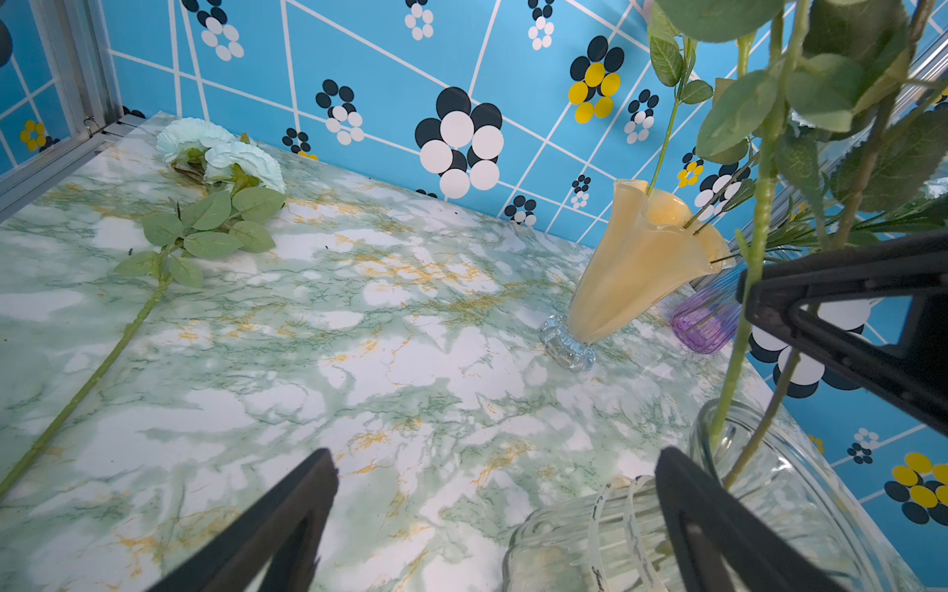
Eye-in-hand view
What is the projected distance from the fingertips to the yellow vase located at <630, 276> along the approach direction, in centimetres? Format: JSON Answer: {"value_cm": 26.5}
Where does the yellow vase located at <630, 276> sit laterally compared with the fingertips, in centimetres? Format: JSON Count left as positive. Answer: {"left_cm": -15.5}
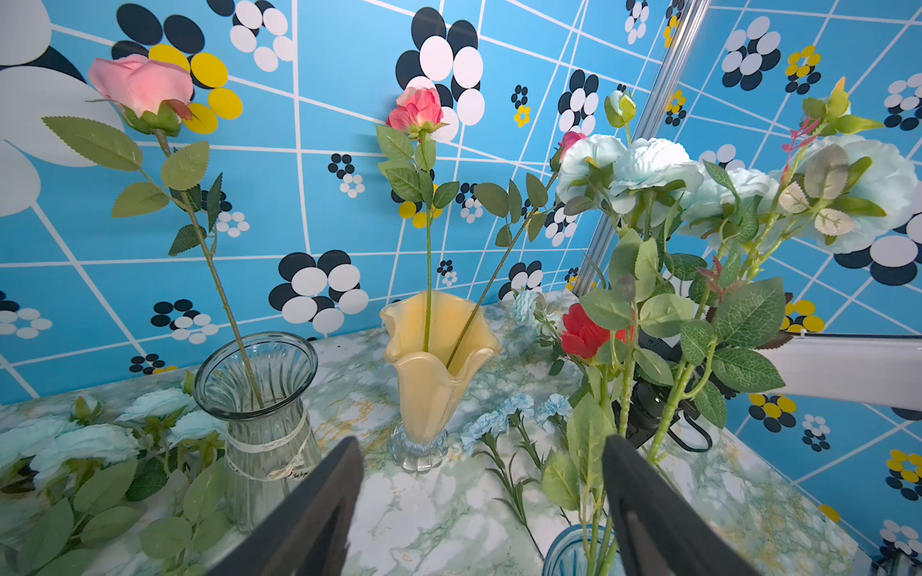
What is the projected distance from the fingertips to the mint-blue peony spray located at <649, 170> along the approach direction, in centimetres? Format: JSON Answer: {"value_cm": 19.5}
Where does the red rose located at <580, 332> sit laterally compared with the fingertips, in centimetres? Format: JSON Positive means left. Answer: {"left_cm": -10.3}
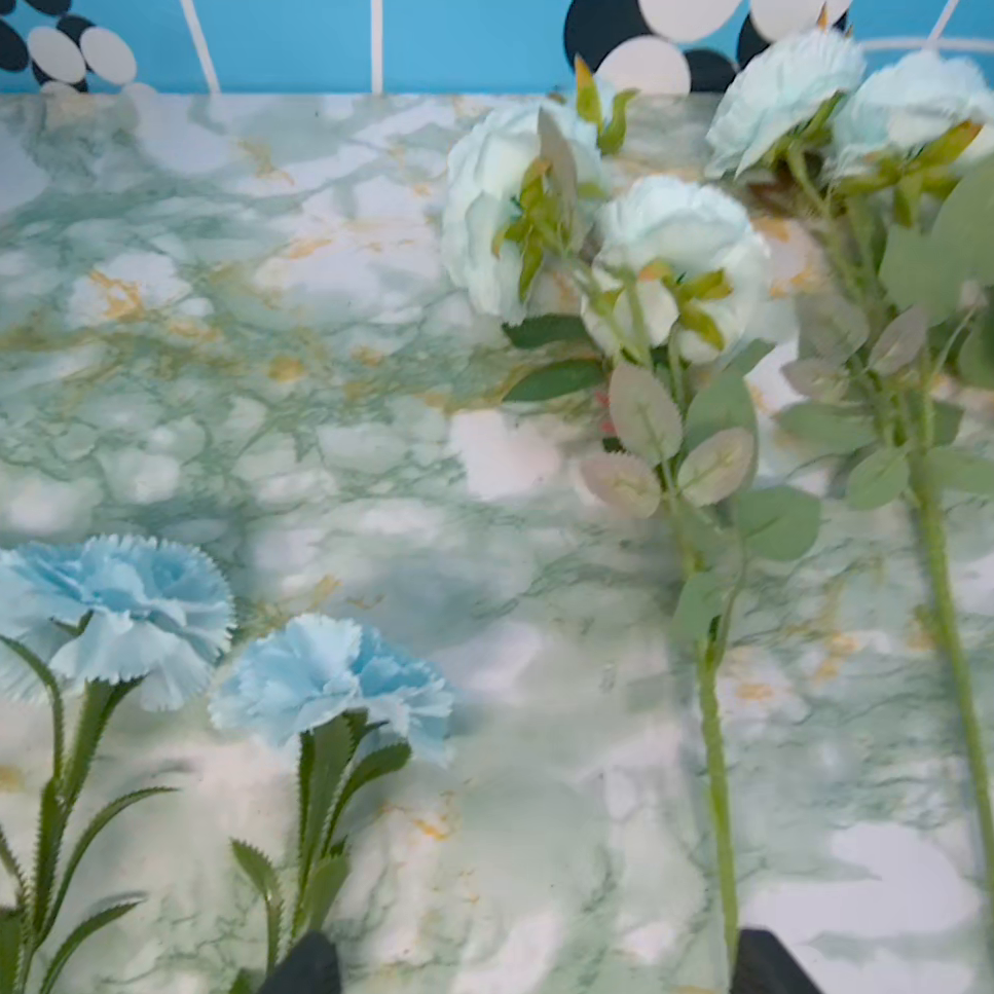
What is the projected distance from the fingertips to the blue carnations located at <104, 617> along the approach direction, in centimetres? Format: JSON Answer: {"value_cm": 11.4}
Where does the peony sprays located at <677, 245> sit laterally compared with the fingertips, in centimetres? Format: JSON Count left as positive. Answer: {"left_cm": -6.0}
